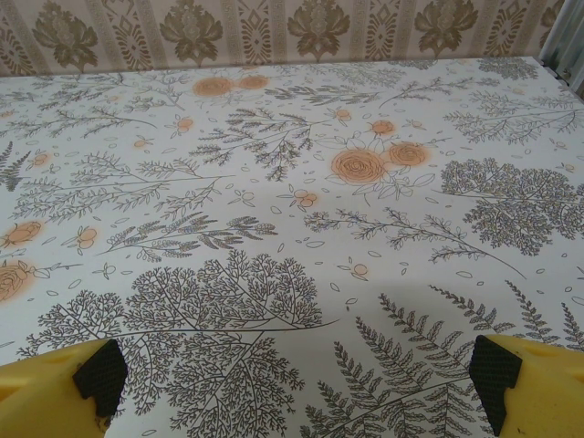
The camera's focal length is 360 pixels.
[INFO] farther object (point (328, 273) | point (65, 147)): point (65, 147)
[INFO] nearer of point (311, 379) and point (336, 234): point (311, 379)
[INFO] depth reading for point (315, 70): 37.3 centimetres
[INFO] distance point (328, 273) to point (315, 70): 25.0 centimetres
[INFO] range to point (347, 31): 39.8 centimetres
